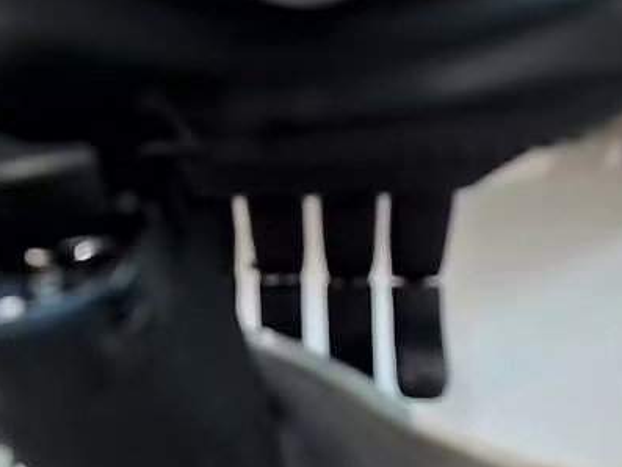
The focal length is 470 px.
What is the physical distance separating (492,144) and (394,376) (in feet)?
0.244

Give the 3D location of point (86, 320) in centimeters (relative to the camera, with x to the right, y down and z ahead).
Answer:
(-2.5, 1.0, 5.3)

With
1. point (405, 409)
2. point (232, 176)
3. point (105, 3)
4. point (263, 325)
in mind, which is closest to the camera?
point (105, 3)

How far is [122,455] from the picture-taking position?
0.062 metres

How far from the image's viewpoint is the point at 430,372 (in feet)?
0.369

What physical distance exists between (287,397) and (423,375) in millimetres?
35

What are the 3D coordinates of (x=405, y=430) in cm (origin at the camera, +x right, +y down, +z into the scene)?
(2.1, 4.4, 10.0)

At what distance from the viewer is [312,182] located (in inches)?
2.75

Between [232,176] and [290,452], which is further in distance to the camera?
[290,452]

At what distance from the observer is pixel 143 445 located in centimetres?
6.2

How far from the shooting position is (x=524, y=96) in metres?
0.053

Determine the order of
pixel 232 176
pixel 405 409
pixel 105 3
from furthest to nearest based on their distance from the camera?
pixel 405 409 → pixel 232 176 → pixel 105 3

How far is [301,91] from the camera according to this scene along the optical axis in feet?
0.171

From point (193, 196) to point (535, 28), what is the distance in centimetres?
4.8

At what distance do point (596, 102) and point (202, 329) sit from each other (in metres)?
0.057

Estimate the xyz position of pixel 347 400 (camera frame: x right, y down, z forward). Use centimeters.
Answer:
(0.8, 3.7, 10.0)

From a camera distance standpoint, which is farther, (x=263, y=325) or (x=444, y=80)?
(x=263, y=325)

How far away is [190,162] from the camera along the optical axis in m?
0.064

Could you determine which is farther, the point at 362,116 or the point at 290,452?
the point at 290,452

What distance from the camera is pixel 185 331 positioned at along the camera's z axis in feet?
0.206

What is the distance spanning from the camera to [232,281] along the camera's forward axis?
0.077 meters

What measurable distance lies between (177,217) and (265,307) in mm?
71
